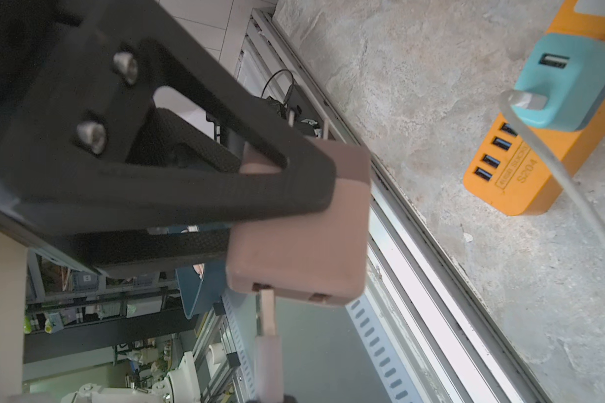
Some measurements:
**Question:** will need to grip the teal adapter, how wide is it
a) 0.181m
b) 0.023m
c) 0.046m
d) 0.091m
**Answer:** c

